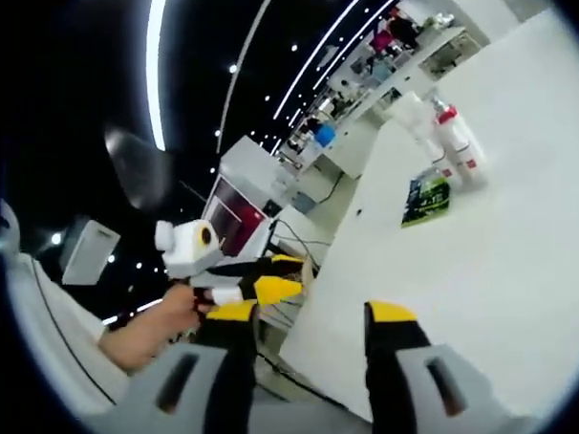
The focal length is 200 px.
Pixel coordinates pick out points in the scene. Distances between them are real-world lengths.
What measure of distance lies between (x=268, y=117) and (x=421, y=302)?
578.1 centimetres

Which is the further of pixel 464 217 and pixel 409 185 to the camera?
pixel 409 185

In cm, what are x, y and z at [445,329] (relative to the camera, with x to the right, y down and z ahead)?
(17.9, 13.6, 15.4)

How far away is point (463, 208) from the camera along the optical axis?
0.228 m

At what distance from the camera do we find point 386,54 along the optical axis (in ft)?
9.724

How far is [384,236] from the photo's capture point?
395mm

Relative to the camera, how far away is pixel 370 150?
258.0cm

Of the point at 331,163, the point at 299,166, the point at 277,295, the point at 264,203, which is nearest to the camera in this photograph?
the point at 277,295

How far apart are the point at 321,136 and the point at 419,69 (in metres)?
1.844

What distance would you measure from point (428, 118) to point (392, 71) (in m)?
4.107

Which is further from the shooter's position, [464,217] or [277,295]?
[464,217]

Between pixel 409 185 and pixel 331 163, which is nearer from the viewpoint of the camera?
pixel 409 185

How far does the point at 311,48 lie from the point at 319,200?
3.729m

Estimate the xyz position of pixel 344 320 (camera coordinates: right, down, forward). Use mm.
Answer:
(100, 199, 335)

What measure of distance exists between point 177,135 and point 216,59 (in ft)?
4.604

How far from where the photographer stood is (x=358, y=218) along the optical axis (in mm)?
560

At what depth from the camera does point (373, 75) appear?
120.63 inches

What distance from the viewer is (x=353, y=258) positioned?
452 mm

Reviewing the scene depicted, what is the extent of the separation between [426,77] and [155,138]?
3.163m

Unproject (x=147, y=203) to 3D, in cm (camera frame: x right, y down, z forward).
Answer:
(-65.6, -6.0, 75.0)

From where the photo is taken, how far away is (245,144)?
4.773 metres

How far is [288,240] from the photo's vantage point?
209.3 cm

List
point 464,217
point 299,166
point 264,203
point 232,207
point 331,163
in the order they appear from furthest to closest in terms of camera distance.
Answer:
1. point 264,203
2. point 299,166
3. point 331,163
4. point 232,207
5. point 464,217
